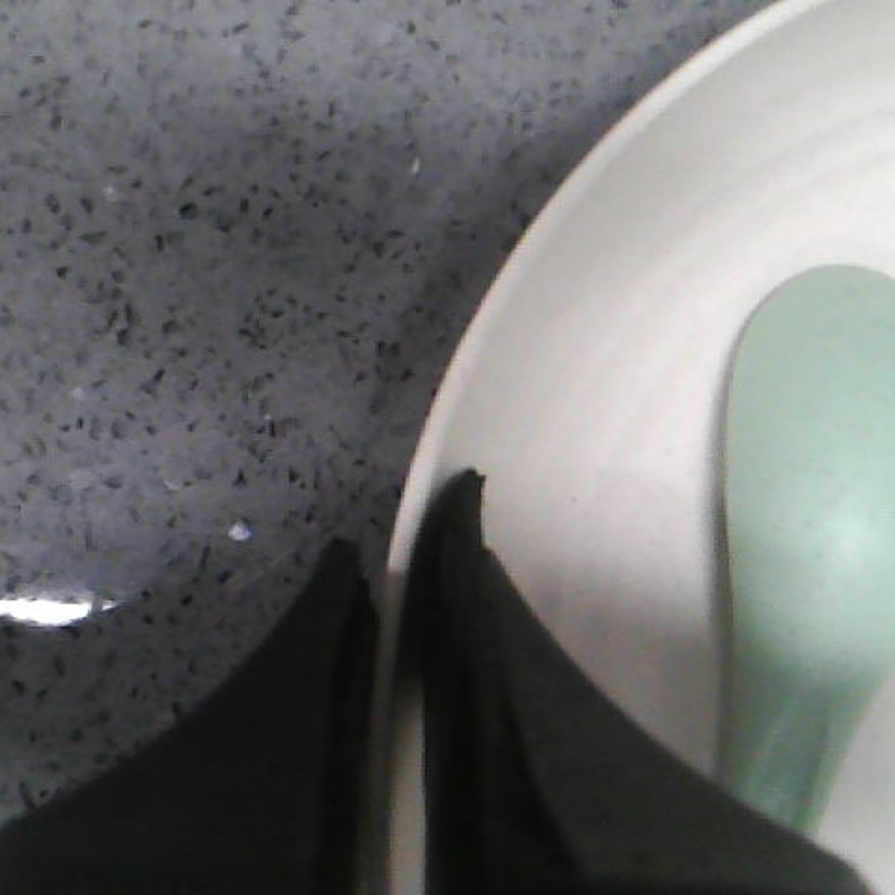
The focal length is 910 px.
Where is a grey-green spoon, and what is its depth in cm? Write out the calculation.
Location: (849, 420)
Endpoints: (844, 754), (847, 267)
Size in pixels = √((847 - 844)² + (754 - 267)²) = 487 px
True size ≈ 8.0 cm
Depth = focal length × true size / size in pixels = 910 × 8.0 / 487 = 14.9 cm
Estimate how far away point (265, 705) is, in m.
0.079
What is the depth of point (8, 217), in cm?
13.8
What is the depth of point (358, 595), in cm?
10.9
